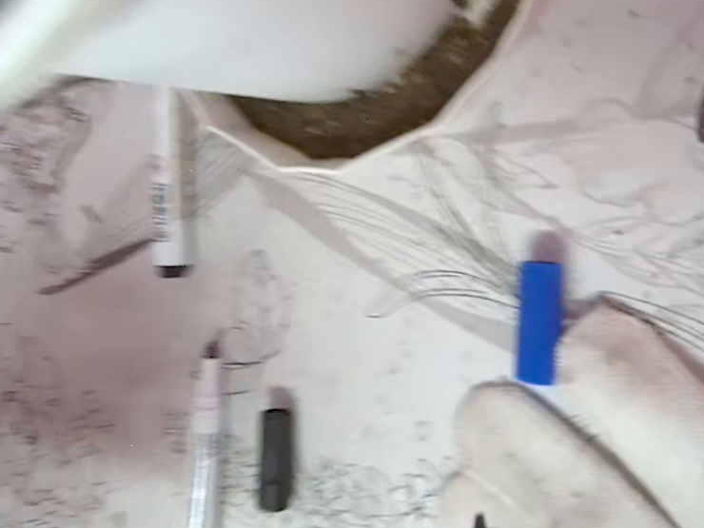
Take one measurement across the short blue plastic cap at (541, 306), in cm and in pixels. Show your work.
True size ≈ 3.5 cm
Edge pixels: (536, 384), (544, 262)
Apparent size = sqrt((544 - 536)^2 + (384 - 262)^2) = 122 px
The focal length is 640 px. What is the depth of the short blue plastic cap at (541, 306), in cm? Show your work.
Depth = focal length * true size / apparent size = 640 * 3.5 / 122 = 18.4 cm
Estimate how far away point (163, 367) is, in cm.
29.5
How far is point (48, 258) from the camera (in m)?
0.338
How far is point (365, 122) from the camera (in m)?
0.230
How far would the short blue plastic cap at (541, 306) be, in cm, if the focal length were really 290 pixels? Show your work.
Depth = focal length * true size / apparent size = 290 * 3.5 / 122 = 8.3 cm
